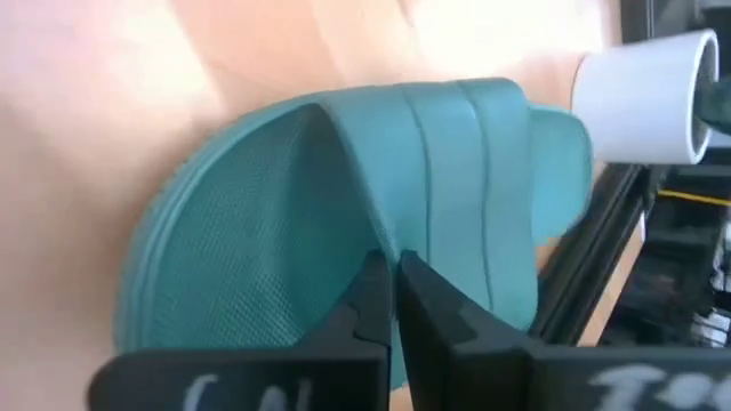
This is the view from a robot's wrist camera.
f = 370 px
(1) Which lies at the greater depth: the point at (356, 16) or the point at (384, 193)?
Solution: Looks like the point at (356, 16).
(2) How far does the point at (297, 136) lie from the point of view of this shot?
Solution: Estimated at 11.4 cm.
(3) What's the distance from my viewpoint to the point at (452, 230)?
Solution: Maybe 12.1 cm.
(4) From where this photo was taken, how far away is the point at (145, 82)?
Solution: About 10.8 cm.
(5) Depth to the point at (462, 243), please.
Solution: It's 12.3 cm away.
(6) If I drew a straight line from the point at (452, 230) to the point at (297, 136), how long would it be?
Solution: It's about 5.8 cm.
(7) Can you tell how far the point at (495, 122) is from the camera?
Solution: Approximately 12.6 cm.
